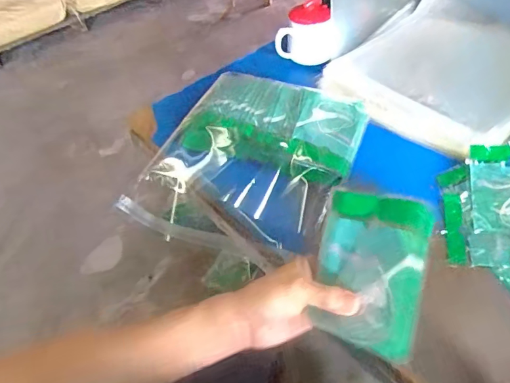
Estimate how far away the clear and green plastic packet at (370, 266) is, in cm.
38.5
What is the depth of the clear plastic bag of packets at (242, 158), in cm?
61.4
